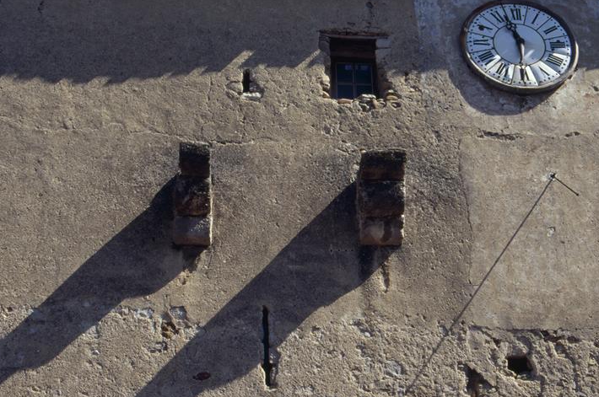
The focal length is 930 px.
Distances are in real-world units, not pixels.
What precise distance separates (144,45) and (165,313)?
2373mm

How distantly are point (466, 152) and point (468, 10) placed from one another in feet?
4.78

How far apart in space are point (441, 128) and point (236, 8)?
81.1 inches

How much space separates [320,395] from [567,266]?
7.01 feet

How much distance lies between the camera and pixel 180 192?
6.78m

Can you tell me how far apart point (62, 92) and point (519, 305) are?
3922 mm

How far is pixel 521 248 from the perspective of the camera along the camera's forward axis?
23.2ft

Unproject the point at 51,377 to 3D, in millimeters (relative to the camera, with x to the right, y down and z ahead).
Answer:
(-1698, 1227, 6383)

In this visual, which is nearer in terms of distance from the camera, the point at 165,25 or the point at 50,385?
the point at 50,385

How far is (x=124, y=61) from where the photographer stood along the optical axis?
25.0 feet

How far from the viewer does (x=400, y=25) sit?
26.3ft

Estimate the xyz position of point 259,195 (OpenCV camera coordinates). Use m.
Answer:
(-0.31, -0.02, 7.15)

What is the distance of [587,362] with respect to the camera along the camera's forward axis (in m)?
6.69

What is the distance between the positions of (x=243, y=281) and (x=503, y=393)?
2.01 metres

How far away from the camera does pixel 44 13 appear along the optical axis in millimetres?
7807

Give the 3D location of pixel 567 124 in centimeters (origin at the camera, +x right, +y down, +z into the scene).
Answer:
(219, -61, 759)

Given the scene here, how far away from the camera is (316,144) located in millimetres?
7376

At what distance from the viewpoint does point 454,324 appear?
6.75 m

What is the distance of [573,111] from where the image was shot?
7.66m
